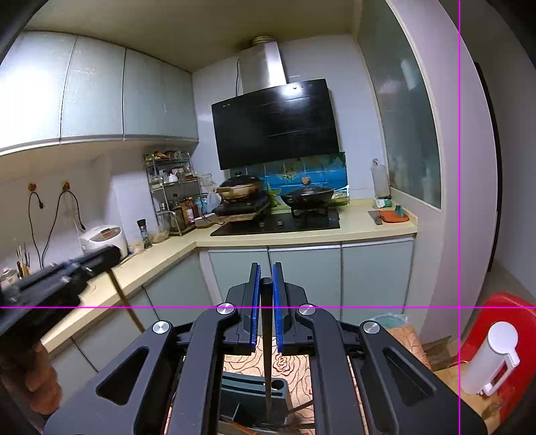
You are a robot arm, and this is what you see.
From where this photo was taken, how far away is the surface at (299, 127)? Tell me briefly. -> Roughly 1.23 metres from the viewpoint.
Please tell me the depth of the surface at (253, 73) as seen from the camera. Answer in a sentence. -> The depth is 1.23 metres.
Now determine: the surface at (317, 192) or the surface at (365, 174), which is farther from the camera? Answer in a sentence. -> I think the surface at (365, 174).
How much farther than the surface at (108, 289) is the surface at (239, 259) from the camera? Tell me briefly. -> Just about 0.47 metres.
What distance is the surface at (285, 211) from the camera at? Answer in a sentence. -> That's 1.41 metres.
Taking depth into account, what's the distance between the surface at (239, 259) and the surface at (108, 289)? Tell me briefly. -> Roughly 0.70 metres in a straight line.
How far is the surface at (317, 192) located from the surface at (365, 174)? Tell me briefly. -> Somewhere around 0.51 metres.
